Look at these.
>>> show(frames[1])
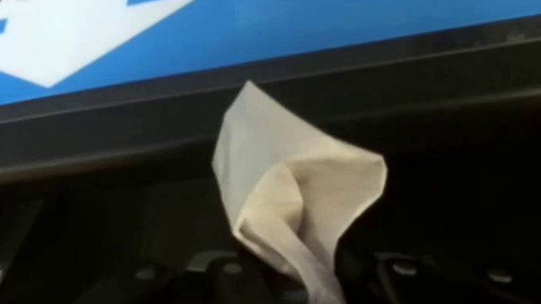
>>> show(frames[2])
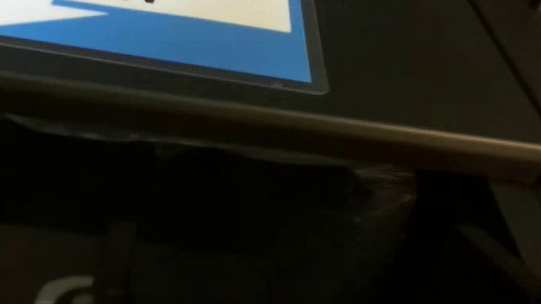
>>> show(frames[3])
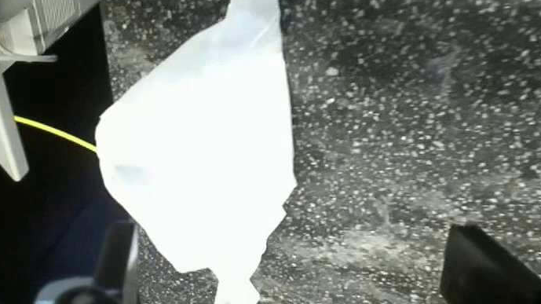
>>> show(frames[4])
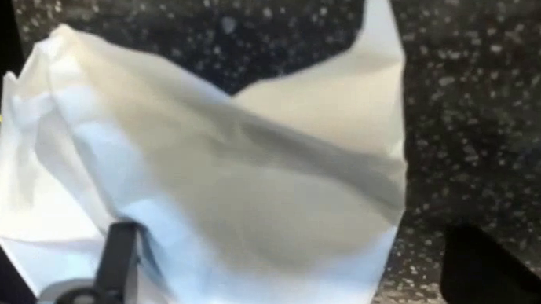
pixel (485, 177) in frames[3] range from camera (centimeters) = 27.7
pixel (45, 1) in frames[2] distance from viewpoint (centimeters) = 25.0
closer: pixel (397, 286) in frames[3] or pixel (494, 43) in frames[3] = pixel (494, 43) in frames[3]
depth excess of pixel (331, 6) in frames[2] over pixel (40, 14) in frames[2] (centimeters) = 6.1
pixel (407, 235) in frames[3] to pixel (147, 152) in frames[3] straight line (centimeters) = 16.3
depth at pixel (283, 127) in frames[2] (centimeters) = 23.0
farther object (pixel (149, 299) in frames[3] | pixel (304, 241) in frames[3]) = pixel (149, 299) in frames[3]
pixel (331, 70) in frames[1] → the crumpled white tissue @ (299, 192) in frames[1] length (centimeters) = 3.4
